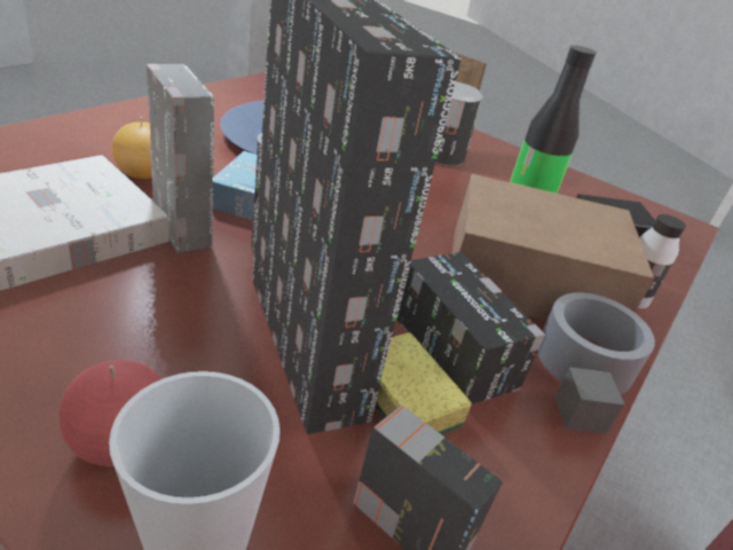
What's the as-the-crow-flies distance from pixel x=576, y=246 to the box at x=343, y=191? Use a full sentence. Answer: The distance separating pixel x=576, y=246 and the box at x=343, y=191 is roughly 0.347 metres.
is pixel x=44, y=189 closer than 1 metre to the camera Answer: yes
is pixel x=134, y=382 behind the box at x=343, y=191 depth-wise Answer: yes
What's the z-distance of pixel x=599, y=224 from the camera? Use a full sentence. Answer: The distance between the lens and pixel x=599, y=224 is 0.651 metres.
Which of these is closer to the viewer: pixel x=533, y=313 or pixel x=231, y=124? Use a full sentence. Answer: Comparing pixel x=533, y=313 and pixel x=231, y=124, the smaller distance from the camera belongs to pixel x=533, y=313.
Taking depth into account, what's the distance between pixel x=533, y=313 and pixel x=134, y=382? Use a full sentence. Answer: From pixel x=533, y=313 to pixel x=134, y=382 it is 0.406 metres.
Please verify whether the lens is less than 0.2 metres from pixel x=73, y=308. Answer: no
